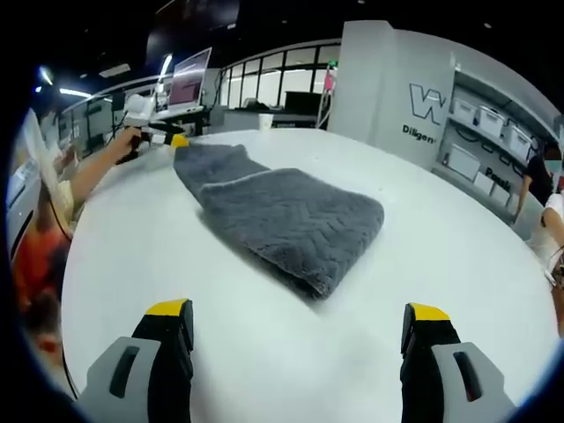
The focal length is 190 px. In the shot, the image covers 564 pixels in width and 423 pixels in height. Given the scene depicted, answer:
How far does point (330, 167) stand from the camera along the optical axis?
0.47 meters

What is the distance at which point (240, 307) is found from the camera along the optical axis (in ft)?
0.47

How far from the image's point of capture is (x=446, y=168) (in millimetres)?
1388

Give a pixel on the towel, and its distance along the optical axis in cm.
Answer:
(282, 220), 20.9 cm

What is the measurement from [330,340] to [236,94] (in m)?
6.38

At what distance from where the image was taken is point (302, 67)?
3.10 meters

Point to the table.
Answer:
(458, 246)

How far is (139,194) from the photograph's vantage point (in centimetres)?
27.1

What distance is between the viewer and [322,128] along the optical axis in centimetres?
264.4

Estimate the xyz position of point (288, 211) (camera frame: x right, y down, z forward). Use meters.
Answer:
(-0.005, -0.009, 0.223)

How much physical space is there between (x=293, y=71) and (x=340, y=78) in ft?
5.97

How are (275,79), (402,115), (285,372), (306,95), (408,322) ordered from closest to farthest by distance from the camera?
(408,322), (285,372), (402,115), (306,95), (275,79)

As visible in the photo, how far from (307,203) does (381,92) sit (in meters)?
2.73

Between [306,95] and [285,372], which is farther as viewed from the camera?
[306,95]

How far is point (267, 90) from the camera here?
396.5cm

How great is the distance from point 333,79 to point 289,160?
8.791 feet

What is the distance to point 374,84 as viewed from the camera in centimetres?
192.0

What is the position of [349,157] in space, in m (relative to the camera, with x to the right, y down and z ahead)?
(0.196, -0.216, 0.597)

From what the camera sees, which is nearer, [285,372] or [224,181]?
[285,372]
